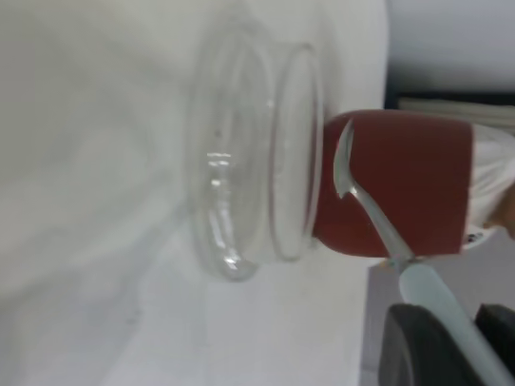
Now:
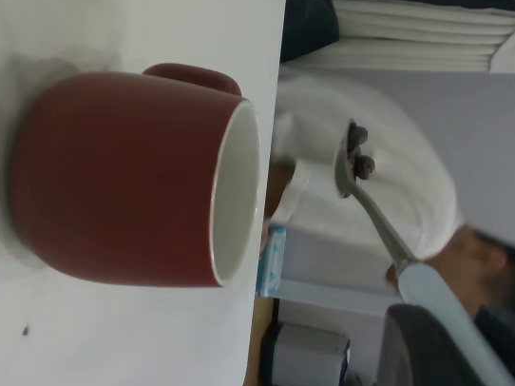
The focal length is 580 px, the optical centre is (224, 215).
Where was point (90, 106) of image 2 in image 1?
[374, 123]
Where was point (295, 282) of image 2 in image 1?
[365, 369]
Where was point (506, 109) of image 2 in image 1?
out of view
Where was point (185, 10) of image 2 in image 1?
[356, 87]
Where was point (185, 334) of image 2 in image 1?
[342, 357]
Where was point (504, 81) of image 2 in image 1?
out of view
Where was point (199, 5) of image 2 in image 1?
[359, 85]
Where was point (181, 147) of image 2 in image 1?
[446, 144]
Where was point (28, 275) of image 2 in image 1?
[310, 249]
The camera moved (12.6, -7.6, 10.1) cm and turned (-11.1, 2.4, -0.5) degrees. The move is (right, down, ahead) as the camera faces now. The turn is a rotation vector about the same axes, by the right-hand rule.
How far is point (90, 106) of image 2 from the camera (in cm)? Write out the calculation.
In image 1: (374, 123)
Lens distortion: small
Corrected for the turn = (374, 123) rotated by (11.1, -2.4, 0.5) degrees = (357, 5)
Disparity in x = 357 - 90 = 267 px
Pixels from centre = 357 - 224 = 133 px
Depth = (focal length × move right - pixels from centre × move ahead) / disparity = (580 × 12.6 - 133 × 10.1) / 267 = (7308 - 1343.3) / 267 = 5964.7 / 267 = 22.3 cm
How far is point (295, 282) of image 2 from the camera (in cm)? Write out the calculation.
In image 1: (365, 369)
Lens distortion: small
Corrected for the turn = (365, 369) rotated by (11.1, -2.4, 0.5) degrees = (335, 253)
Disparity in x = 335 - 295 = 40 px
Pixels from centre = 335 - 224 = 111 px
Depth = (focal length × move right - pixels from centre × move ahead) / disparity = (580 × 12.6 - 111 × 10.1) / 40 = (7308 - 1121.1) / 40 = 6186.9 / 40 = 154.7 cm
